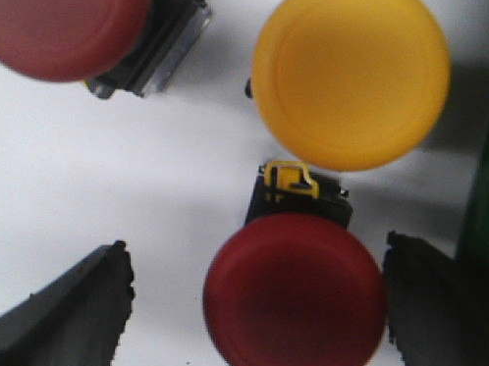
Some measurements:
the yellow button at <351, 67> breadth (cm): 3.7
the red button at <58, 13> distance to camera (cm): 9.4
